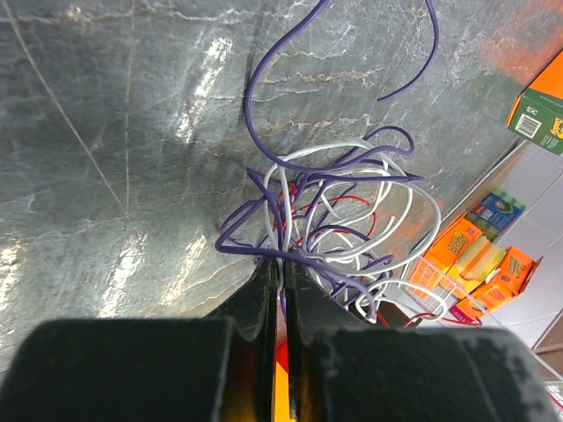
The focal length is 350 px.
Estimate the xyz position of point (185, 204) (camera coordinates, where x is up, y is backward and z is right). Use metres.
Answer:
(0.003, -0.126, -0.037)

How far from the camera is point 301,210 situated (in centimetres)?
18.5

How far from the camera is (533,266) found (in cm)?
56.4

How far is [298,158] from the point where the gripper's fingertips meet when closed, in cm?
4.6

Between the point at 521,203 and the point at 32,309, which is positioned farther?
the point at 521,203

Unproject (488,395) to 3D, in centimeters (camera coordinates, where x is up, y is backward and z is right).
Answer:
(-1.6, -2.9, 1.7)

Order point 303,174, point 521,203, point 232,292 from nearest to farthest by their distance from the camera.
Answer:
point 303,174
point 232,292
point 521,203

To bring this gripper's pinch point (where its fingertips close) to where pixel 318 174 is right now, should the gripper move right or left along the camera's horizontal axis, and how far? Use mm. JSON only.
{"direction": "right", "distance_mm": 18}

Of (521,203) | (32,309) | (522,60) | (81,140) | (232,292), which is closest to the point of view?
(81,140)

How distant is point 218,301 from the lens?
196 millimetres

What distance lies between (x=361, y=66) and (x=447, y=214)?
0.458 metres

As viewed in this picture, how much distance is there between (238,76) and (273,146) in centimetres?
3.8

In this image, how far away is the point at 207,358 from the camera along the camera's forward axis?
0.032m

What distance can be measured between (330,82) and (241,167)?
49 millimetres

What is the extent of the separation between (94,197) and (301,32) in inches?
3.23

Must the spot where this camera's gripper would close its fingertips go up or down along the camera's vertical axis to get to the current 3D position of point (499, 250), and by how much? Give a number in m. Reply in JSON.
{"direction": "down", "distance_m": 0.041}

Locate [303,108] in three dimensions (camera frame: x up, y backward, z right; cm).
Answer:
(4.1, -13.7, 0.6)

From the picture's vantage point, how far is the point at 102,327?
33 millimetres

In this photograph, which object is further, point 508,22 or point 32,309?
point 508,22

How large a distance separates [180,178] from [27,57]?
5.5 centimetres

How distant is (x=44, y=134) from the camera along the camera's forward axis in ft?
0.260

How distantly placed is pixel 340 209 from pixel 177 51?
16.1cm

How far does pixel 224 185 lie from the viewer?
0.441ft

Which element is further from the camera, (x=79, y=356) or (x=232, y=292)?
(x=232, y=292)

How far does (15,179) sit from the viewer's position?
0.267 feet

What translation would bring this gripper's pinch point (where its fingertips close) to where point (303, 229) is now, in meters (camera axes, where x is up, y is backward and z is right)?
(0.009, -0.046, 0.011)

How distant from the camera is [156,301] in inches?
6.03
